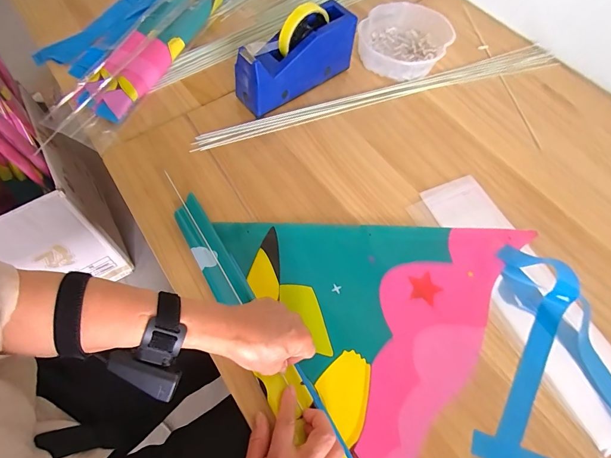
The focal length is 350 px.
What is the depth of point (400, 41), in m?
0.617
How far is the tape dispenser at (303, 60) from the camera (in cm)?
57.2
